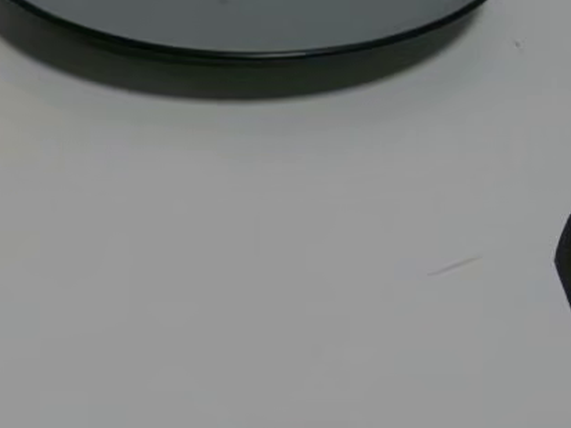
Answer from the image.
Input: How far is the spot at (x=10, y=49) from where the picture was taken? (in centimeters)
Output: Somewhere near 33.9 cm.
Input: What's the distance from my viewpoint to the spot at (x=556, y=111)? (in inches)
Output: Maybe 13.1 in.
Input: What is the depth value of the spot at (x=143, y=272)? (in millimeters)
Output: 245 mm, roughly.
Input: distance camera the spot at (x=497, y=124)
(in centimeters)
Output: Looks like 32.3 cm.
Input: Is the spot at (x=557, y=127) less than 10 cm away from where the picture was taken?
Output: No
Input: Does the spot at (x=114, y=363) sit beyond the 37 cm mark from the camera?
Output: No
